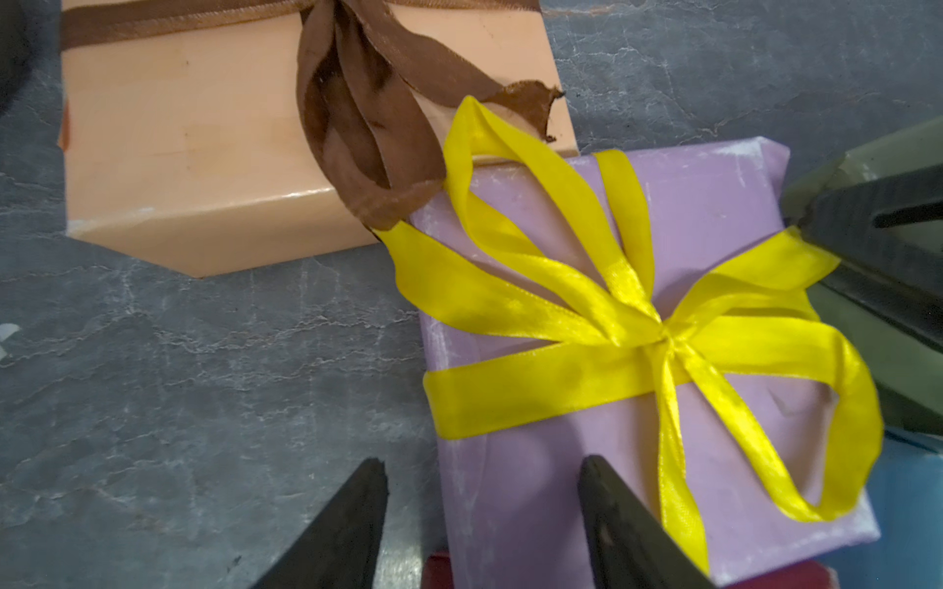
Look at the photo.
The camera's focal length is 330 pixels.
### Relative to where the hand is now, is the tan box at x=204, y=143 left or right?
Left.

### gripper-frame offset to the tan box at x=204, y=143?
Left: 9.0 cm / up: 7.9 cm / forward: 5.6 cm.

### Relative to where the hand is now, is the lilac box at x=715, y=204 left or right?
Right.

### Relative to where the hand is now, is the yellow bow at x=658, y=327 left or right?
Right.

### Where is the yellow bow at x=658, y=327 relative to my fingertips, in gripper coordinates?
Right: 5.2 cm / up: 3.6 cm / forward: 1.8 cm.

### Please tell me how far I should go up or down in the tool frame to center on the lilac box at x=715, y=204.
Up: 6.1 cm.

